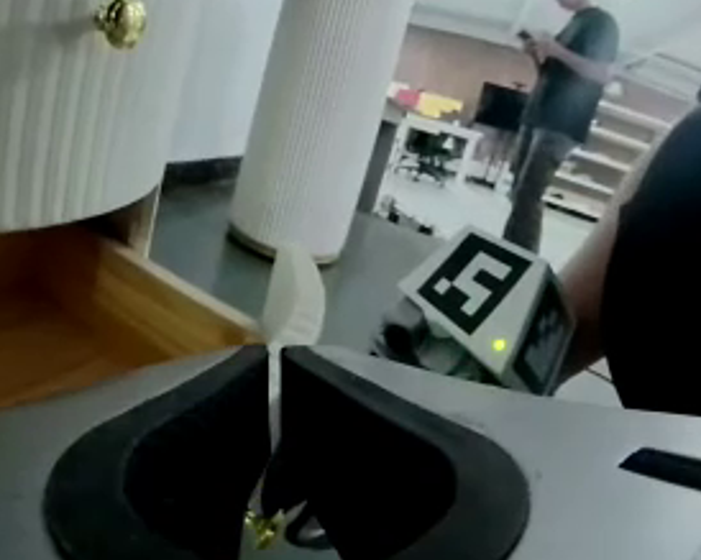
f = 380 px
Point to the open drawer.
(14, 326)
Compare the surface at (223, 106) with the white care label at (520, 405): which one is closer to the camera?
I'd need a view that shows the white care label, and this one doesn't.
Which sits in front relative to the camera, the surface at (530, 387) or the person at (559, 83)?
the surface at (530, 387)
